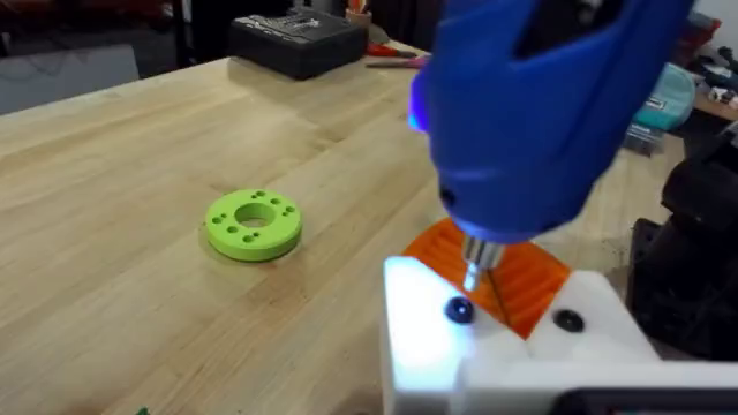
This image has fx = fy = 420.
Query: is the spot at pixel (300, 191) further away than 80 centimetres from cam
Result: No
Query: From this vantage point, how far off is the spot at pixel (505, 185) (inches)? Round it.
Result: About 4 inches
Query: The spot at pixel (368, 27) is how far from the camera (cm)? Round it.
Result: About 92 centimetres
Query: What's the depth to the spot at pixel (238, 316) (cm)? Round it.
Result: About 33 centimetres
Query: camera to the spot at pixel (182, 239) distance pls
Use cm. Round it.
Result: About 39 centimetres
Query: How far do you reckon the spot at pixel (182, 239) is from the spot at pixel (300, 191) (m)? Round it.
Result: About 0.14 metres
